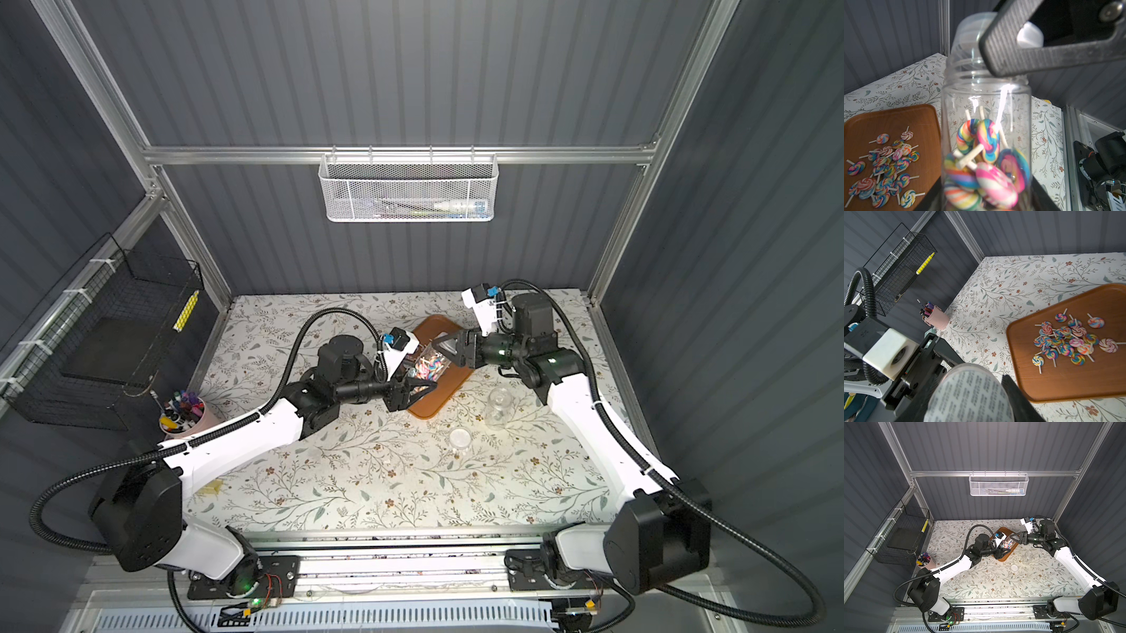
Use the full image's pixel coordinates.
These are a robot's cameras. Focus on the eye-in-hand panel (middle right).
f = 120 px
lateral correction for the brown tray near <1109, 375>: Right
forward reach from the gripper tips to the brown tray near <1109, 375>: 0.098 m
